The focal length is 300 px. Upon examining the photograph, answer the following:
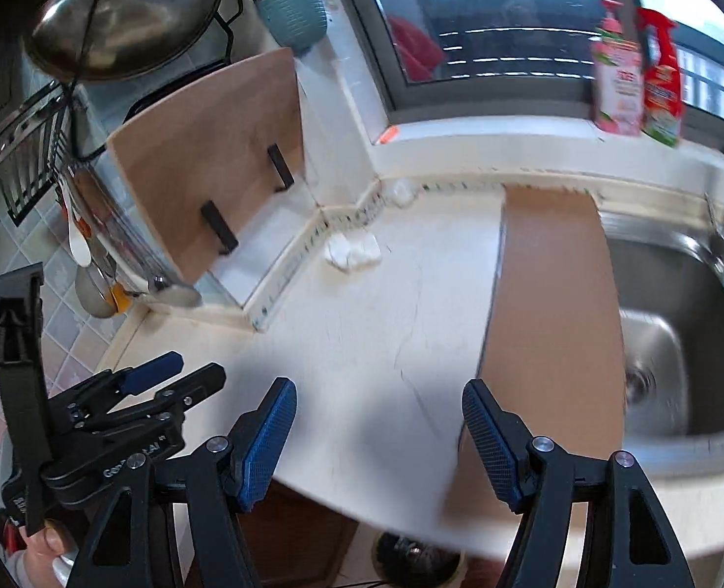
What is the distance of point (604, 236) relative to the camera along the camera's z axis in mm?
352

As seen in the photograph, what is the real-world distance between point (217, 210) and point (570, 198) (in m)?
0.556

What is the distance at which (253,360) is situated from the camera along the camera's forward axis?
1.488 feet

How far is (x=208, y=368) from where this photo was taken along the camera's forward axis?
6.91 inches

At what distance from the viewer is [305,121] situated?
47.6 cm

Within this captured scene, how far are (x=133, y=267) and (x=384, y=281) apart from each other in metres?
0.443

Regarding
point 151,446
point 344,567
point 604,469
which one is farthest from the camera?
point 344,567

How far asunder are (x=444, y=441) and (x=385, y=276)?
0.258m

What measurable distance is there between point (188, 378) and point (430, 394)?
256mm

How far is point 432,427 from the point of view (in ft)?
0.993

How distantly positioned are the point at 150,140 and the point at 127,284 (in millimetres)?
379

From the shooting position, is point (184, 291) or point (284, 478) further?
point (184, 291)

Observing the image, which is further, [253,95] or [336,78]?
[336,78]

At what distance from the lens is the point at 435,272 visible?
436 millimetres

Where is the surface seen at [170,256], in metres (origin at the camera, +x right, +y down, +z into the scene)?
(-0.233, -0.048, 0.318)

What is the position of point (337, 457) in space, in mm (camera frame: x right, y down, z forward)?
(-29, 188, 317)

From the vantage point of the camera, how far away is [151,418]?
12.1 cm

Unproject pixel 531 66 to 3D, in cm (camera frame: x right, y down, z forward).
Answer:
(35.2, -49.1, 44.1)

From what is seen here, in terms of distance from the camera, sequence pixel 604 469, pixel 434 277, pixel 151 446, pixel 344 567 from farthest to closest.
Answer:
1. pixel 344 567
2. pixel 434 277
3. pixel 151 446
4. pixel 604 469

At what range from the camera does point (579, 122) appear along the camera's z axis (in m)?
0.417

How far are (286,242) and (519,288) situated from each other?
40.2cm

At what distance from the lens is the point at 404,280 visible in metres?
0.446

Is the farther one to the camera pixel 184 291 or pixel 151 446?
pixel 184 291
